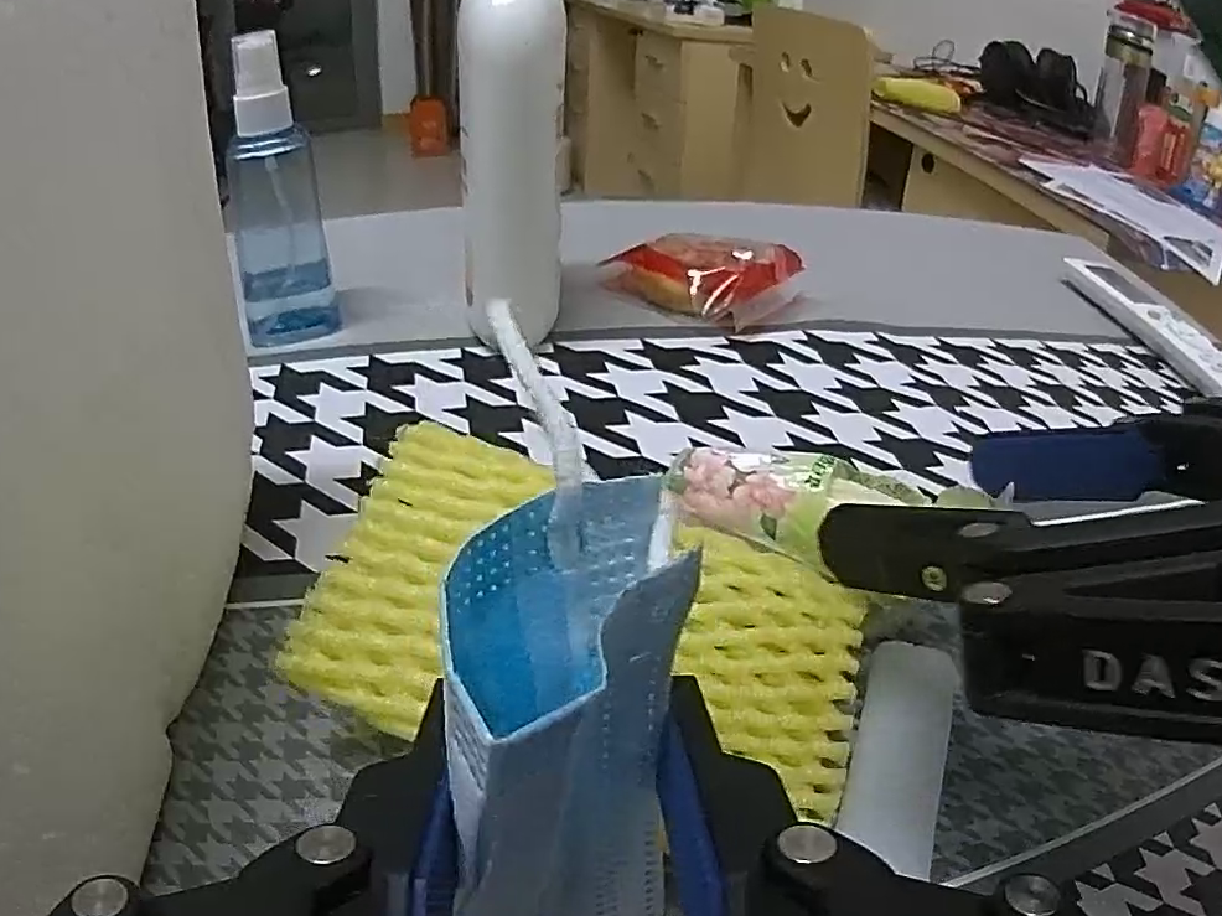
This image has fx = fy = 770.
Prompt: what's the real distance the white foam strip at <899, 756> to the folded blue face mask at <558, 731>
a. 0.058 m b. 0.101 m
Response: b

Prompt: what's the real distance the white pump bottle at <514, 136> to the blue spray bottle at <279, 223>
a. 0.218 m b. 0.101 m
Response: b

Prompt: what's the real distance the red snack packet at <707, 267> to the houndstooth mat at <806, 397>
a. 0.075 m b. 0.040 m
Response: a

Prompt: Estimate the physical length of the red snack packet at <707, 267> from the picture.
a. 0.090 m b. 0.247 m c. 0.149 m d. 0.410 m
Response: a

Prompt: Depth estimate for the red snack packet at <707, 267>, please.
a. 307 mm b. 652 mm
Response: a

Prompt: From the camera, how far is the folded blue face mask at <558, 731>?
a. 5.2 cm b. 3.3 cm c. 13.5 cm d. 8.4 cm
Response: d

